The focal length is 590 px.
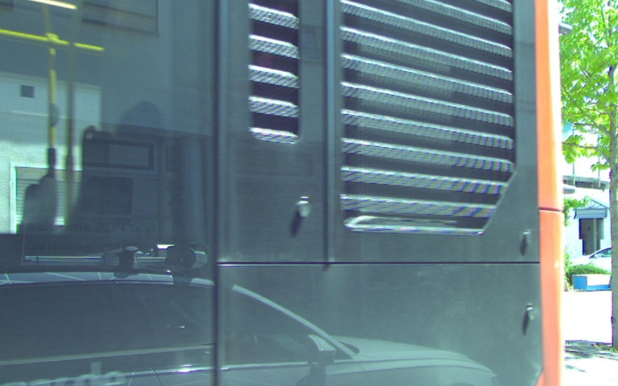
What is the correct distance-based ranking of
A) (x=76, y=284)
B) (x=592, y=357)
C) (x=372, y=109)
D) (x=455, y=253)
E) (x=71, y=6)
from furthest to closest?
(x=592, y=357) > (x=76, y=284) > (x=455, y=253) > (x=372, y=109) > (x=71, y=6)

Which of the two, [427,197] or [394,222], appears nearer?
[394,222]

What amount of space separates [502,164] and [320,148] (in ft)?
3.16

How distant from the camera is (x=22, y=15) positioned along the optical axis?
49.7 inches

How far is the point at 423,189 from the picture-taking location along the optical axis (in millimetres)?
1946

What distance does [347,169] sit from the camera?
177 centimetres

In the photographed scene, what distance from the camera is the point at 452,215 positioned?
2.10 m

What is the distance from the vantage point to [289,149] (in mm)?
1778

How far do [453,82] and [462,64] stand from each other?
8 centimetres

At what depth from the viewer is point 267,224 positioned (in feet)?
5.81

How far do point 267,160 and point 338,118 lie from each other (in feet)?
0.83

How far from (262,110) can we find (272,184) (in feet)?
1.25

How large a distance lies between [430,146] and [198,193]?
871mm

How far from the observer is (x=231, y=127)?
82.5 inches

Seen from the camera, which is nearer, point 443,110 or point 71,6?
point 71,6

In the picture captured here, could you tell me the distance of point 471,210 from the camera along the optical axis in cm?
222

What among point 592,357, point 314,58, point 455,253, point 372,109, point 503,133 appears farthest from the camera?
point 592,357

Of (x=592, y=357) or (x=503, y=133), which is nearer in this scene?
(x=503, y=133)

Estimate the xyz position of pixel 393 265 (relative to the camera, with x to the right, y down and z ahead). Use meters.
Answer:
(0.27, 0.22, 1.87)

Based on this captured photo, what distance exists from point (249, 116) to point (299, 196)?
313 mm

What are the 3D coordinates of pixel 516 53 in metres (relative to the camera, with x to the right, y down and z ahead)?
(0.81, -0.52, 2.41)

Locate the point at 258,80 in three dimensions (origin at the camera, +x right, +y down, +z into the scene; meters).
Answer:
(-0.18, -0.37, 2.06)

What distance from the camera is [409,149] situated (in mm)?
1974
